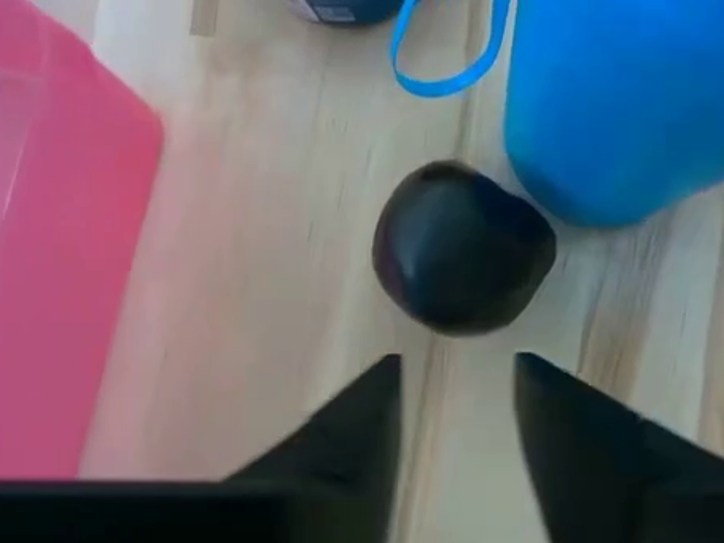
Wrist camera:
Query: If a horizontal line sweeps up the photo from its bottom edge, which would it touch first, the blue bottle at pixel (673, 83) or the dark plum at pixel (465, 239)?
1: the dark plum 2: the blue bottle
Result: 1
Query: If the photo is rotated 180 degrees, on which side of the dark plum does the blue bottle at pixel (673, 83) appear, left or right?
1: right 2: left
Result: 2
Query: Pushing the dark plum over toward the blue bottle at pixel (673, 83): right or left, camera view?
1: right 2: left
Result: 1
Query: If the dark plum were moved to exactly where the blue bottle at pixel (673, 83) is, would it look smaller in the photo?
1: no 2: yes
Result: 1
Query: For an observer way out past the dark plum and the blue bottle at pixel (673, 83), facing the camera, which would be the background object, the dark plum or the blue bottle at pixel (673, 83)?
1: the blue bottle 2: the dark plum
Result: 1
Query: If this picture were rotated 90 degrees counterclockwise, which of the dark plum or the blue bottle at pixel (673, 83) would be further left?
1: the dark plum 2: the blue bottle
Result: 2
